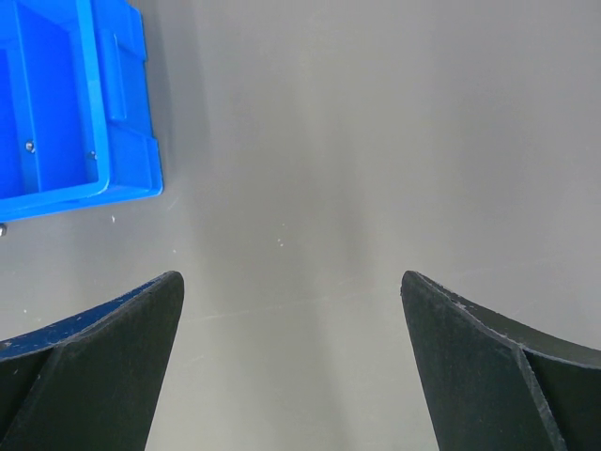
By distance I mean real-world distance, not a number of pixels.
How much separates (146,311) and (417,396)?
0.282 m

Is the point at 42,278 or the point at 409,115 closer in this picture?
the point at 409,115

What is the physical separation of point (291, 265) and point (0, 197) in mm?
307

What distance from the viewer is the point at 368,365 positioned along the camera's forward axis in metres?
0.328

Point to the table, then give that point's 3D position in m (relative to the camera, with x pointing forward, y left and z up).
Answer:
(376,140), at (0.324, -0.067, 0.078)

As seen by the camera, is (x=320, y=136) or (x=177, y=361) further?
(x=177, y=361)

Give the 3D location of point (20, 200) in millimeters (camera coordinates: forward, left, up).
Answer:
(303, 233, 23)

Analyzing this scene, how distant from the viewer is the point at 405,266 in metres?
0.320

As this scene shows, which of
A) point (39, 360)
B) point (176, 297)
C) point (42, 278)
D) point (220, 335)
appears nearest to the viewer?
point (39, 360)

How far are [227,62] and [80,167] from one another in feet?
0.605

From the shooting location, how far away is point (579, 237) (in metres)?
0.291

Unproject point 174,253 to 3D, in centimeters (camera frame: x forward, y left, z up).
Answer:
(36.6, 12.6, -2.4)

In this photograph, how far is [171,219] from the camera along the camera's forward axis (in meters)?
0.366

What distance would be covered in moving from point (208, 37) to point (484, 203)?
298mm

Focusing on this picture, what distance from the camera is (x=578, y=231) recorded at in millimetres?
292

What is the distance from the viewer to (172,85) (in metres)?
0.364

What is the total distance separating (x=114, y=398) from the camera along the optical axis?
95mm

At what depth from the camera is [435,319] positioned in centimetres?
11.2
